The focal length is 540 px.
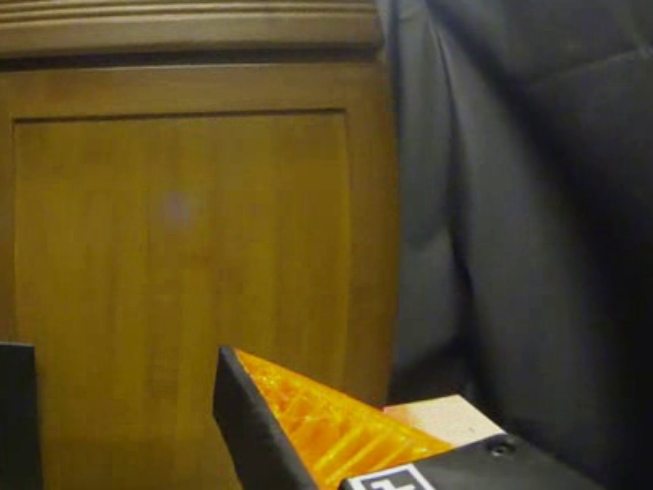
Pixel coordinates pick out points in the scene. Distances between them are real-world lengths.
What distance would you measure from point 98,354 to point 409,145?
3.272 ft

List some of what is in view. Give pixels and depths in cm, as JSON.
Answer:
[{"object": "shoe cabinet", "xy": [39, 189], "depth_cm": 27.7}]

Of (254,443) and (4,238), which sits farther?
(4,238)

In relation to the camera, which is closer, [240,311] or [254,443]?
[254,443]

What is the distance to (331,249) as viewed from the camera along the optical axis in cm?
33.9

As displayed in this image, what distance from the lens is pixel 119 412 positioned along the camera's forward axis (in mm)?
312

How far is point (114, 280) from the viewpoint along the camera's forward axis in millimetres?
300

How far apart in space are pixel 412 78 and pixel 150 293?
106.2cm

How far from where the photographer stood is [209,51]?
1.002 feet

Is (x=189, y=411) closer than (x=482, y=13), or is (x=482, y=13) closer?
(x=189, y=411)

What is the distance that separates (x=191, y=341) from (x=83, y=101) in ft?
0.605

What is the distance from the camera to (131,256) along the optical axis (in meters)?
0.301

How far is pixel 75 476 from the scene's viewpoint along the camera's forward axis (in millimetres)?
309

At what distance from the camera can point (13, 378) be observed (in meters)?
0.268

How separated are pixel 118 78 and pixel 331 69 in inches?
5.52

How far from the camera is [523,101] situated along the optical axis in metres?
0.974

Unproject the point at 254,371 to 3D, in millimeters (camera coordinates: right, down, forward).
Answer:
(-18, 42, 150)

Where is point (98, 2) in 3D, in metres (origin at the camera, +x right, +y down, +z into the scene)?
(-0.135, -0.175, 0.273)
